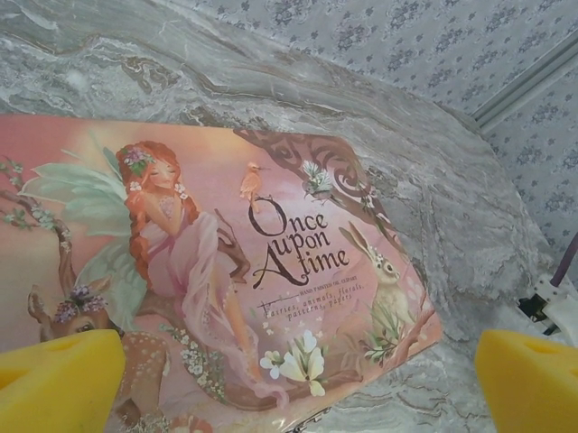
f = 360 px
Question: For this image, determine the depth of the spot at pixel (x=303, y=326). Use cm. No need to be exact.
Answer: 19 cm.

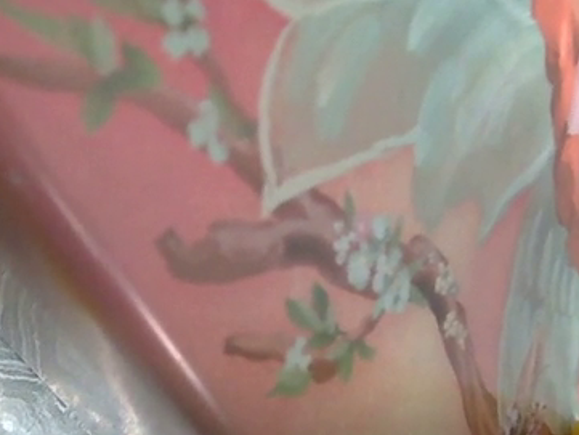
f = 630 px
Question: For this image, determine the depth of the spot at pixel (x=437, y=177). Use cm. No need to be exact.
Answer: 8 cm.

